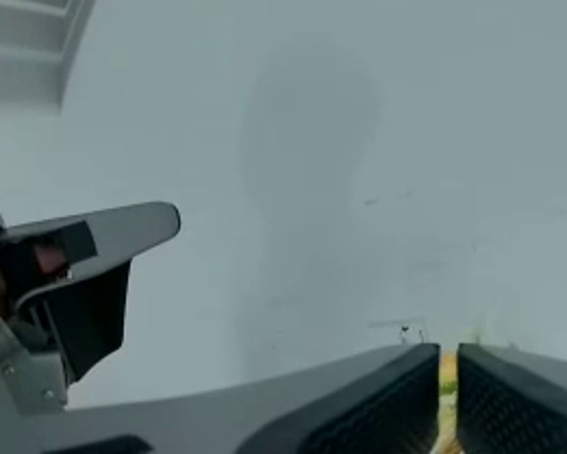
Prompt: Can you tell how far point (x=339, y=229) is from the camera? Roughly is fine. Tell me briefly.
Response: 19 inches from the camera.

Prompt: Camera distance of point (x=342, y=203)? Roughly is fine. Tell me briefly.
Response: 18 inches, roughly.

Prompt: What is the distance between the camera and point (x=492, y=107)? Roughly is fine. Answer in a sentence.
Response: It's about 12 inches away.

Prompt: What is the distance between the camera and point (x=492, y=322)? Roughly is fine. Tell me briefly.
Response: Around 14 inches.

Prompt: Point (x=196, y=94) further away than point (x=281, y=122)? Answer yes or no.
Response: yes

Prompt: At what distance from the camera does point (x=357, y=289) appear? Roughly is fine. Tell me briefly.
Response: 19 inches or so.

